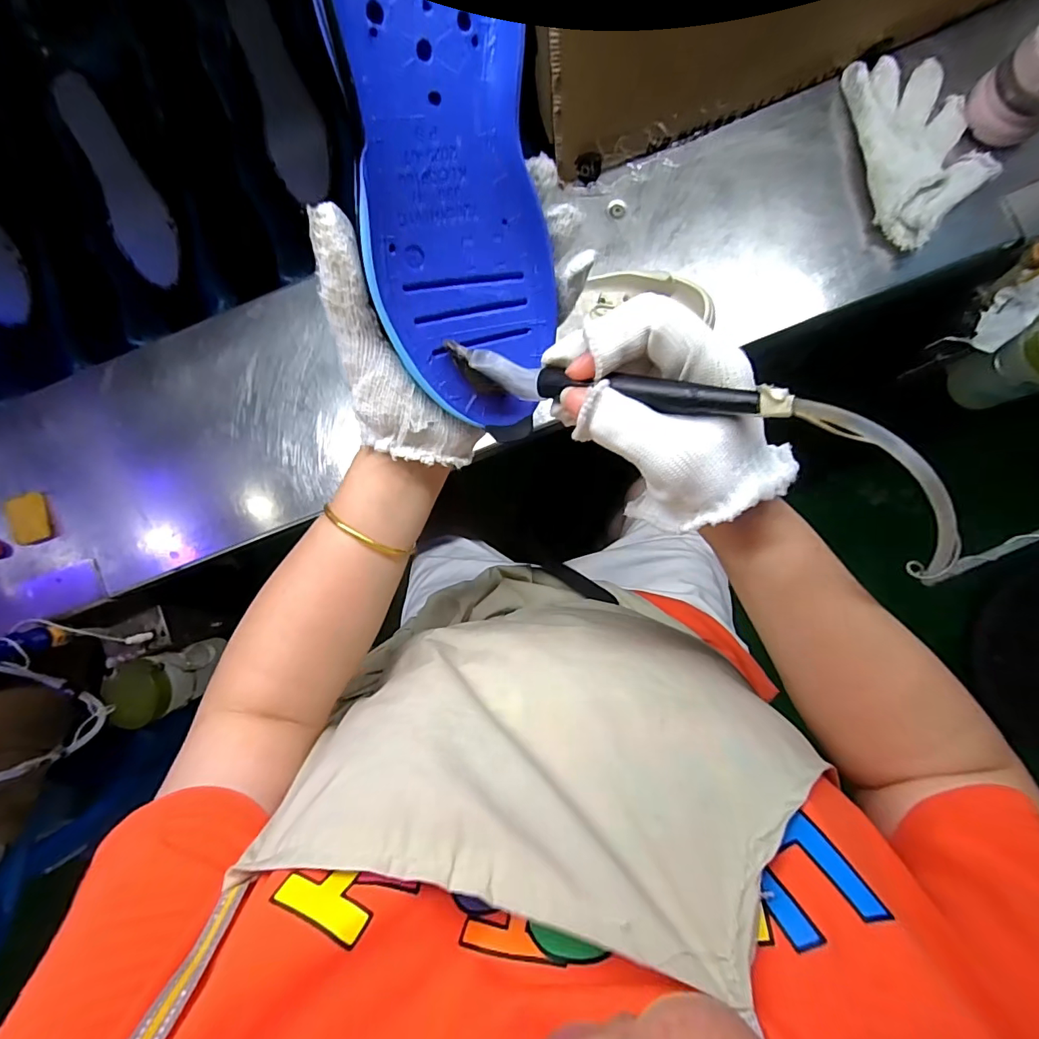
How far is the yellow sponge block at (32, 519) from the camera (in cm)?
51.4
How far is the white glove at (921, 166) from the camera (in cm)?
44.8
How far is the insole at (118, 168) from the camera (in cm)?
53.1
